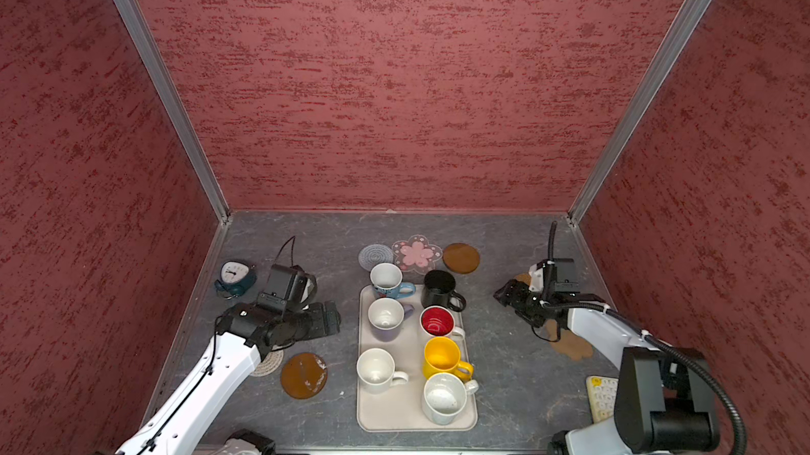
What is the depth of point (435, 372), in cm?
80.3
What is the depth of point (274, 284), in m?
0.605
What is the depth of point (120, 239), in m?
0.789
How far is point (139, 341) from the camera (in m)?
0.859
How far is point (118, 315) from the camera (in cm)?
78.9
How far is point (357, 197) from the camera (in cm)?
123.0
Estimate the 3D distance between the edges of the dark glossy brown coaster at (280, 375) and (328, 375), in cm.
11.9
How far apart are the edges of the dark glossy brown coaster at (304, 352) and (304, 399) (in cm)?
10.9
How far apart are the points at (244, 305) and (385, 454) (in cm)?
47.6
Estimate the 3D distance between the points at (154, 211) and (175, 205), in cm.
9.7
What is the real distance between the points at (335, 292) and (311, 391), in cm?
28.2
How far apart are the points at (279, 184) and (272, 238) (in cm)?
17.7
